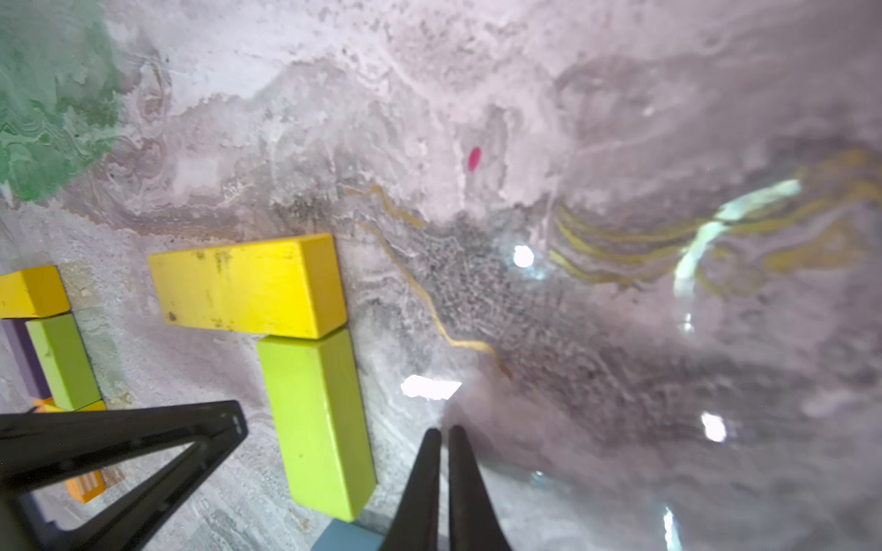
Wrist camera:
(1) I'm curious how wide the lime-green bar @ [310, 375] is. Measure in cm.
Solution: 3.2
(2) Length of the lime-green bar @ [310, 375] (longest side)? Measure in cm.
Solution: 6.1
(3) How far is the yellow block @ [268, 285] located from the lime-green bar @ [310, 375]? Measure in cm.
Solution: 3.0
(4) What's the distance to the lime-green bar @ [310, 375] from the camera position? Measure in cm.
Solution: 9.7
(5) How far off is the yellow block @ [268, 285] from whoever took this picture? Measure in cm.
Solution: 9.8
